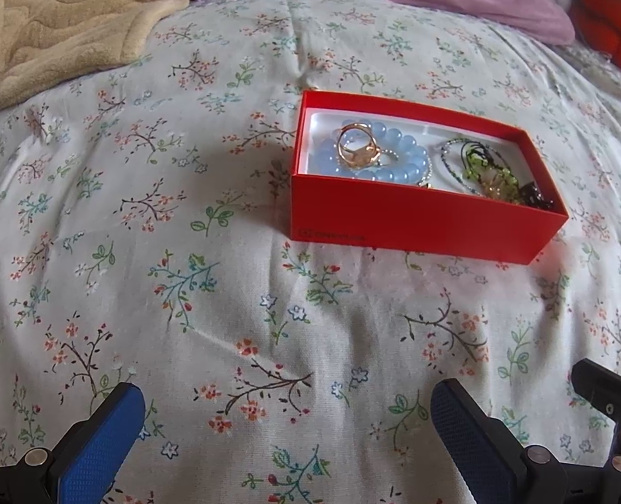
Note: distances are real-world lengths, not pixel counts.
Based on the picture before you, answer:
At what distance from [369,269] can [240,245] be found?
81mm

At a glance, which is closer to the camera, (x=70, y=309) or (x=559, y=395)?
(x=559, y=395)

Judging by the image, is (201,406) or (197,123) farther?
(197,123)

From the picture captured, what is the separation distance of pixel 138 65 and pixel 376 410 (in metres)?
0.429

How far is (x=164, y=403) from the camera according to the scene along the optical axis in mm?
152

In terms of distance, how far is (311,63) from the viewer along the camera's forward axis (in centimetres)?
32.3

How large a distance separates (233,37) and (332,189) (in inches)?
11.45

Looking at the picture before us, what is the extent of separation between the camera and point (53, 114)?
0.319 m

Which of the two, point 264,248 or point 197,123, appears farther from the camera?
point 197,123

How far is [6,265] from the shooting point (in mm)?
212

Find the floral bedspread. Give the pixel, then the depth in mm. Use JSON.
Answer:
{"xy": [197, 292], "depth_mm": 189}

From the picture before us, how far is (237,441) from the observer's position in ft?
0.472

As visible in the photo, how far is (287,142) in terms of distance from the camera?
26.5 cm

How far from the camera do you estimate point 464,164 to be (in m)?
0.219

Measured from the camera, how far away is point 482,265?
0.212 m

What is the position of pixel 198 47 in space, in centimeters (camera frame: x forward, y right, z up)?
(33.0, -12.7, 24.6)

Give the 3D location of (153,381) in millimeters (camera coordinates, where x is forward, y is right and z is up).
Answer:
(158, -84, -69)

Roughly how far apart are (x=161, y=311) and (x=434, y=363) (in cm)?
16.1

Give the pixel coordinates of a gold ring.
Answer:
(356, 147)

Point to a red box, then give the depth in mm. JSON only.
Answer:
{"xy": [419, 219], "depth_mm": 191}

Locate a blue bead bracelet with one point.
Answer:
(405, 147)

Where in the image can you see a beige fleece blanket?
(36,31)
